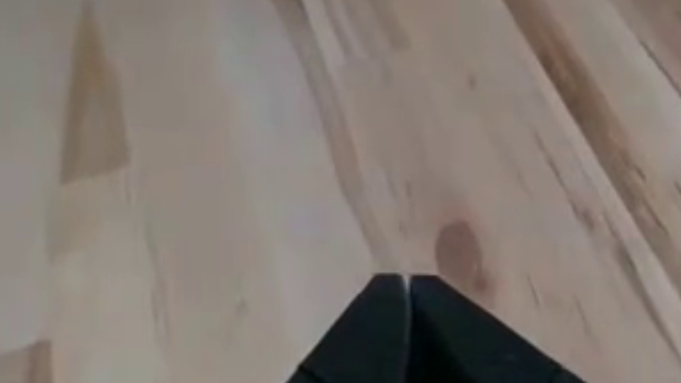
- Is the gap between the camera and pixel (x=406, y=274) smaller than 0.55 meters?
- yes
- distance from camera to pixel (x=670, y=216)? Round it.
- Estimated at 0.27 meters.
- What depth would a depth sensor at the camera report for pixel (x=459, y=56)? Round it.
- It's about 0.33 meters away.
- Give me the range from the camera to pixel (x=161, y=150). Round it.
- Pixel (x=161, y=150) sits about 0.32 meters away.
